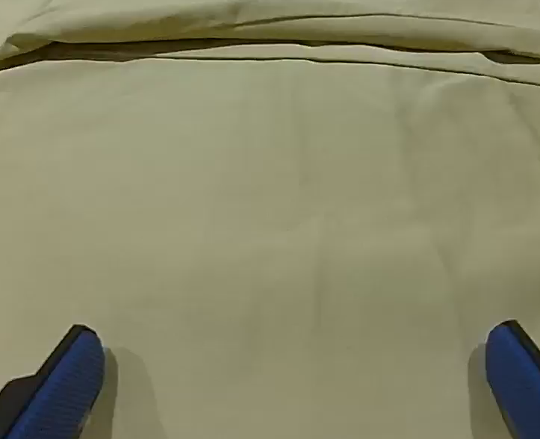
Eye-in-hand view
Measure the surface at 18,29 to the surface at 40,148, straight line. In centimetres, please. 9.5 centimetres
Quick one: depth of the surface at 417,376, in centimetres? 10.7 centimetres
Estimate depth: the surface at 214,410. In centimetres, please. 10.5 centimetres
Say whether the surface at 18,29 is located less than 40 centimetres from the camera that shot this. yep
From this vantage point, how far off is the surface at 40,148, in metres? 0.178 metres
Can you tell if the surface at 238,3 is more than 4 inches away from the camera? yep
